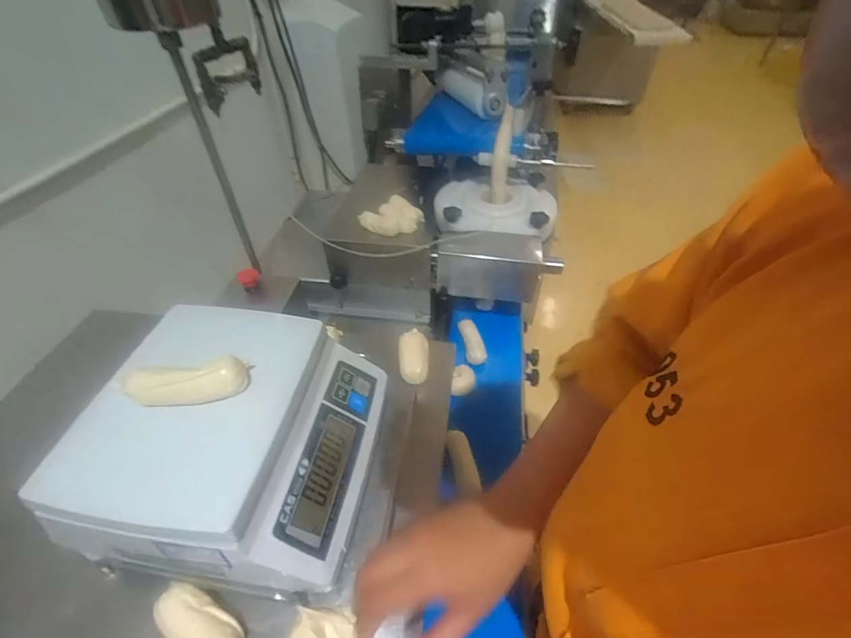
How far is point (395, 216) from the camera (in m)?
0.854
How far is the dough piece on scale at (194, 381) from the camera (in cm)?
38.0
